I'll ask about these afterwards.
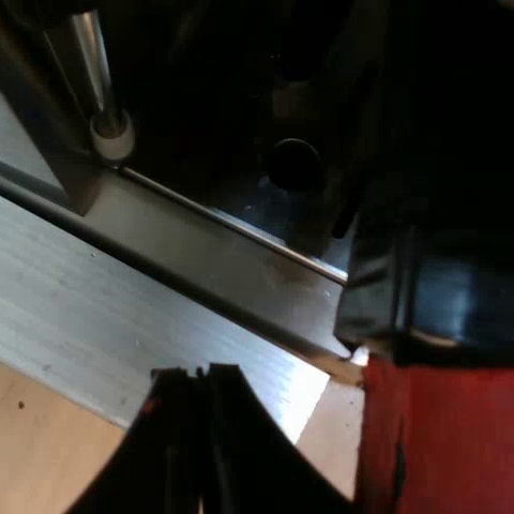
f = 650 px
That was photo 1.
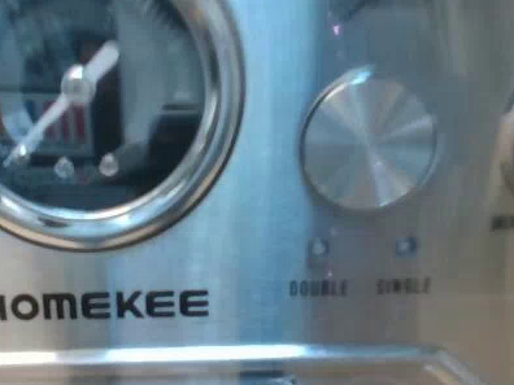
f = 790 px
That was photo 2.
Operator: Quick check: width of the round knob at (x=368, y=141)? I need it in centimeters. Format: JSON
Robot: {"value_cm": 2.0}
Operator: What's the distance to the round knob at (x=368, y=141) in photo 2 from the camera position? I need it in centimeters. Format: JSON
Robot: {"value_cm": 11.7}
